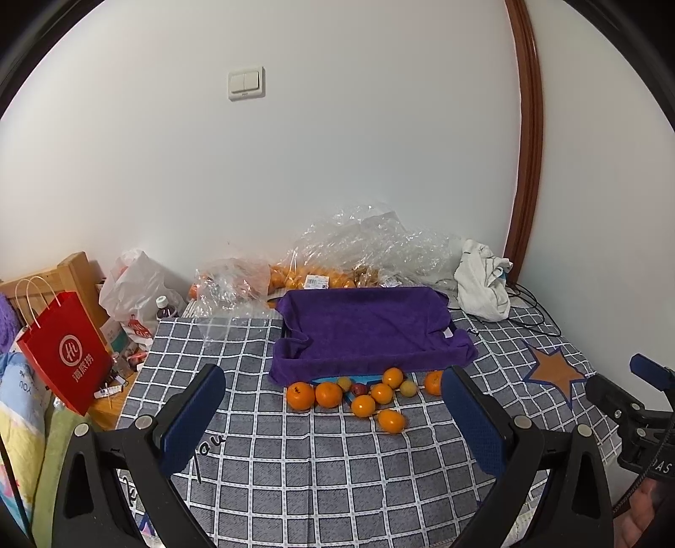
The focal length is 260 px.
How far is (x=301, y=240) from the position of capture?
629 millimetres

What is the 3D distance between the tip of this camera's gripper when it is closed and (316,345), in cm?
33.8

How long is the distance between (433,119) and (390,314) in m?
0.514

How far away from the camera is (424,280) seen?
0.641 m

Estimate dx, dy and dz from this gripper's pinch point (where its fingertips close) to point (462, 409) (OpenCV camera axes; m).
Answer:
(0.052, 0.012, -0.043)

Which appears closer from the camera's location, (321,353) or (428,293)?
(321,353)

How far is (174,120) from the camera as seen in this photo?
1.508ft

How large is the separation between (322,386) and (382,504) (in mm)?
190

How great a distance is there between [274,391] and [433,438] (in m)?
0.248

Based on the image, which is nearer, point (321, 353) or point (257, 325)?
point (321, 353)

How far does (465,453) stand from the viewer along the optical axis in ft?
0.891

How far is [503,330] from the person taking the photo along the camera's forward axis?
1.613ft

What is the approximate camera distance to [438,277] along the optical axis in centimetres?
65.2

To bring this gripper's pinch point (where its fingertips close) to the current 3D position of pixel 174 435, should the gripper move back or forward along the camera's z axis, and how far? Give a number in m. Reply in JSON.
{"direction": "back", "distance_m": 0.068}

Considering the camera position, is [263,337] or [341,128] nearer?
[263,337]

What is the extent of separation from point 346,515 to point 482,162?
84.0 cm

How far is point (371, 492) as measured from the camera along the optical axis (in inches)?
9.56

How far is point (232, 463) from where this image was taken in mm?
267

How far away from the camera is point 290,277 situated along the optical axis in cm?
62.7

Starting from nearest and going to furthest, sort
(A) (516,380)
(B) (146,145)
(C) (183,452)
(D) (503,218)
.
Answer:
(C) (183,452) < (A) (516,380) < (B) (146,145) < (D) (503,218)

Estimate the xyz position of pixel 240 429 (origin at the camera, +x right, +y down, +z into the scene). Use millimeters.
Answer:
(-132, 196, 316)

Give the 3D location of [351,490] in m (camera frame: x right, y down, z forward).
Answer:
(0.023, 0.240, 0.246)

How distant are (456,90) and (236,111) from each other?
572 millimetres

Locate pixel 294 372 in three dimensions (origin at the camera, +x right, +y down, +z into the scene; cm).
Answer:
(-6.0, 12.4, 38.7)

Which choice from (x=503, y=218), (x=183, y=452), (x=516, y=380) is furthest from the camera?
(x=503, y=218)

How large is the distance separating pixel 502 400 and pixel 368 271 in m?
0.422

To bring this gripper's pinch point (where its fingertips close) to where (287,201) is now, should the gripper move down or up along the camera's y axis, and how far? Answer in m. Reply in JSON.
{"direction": "up", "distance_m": 0.262}
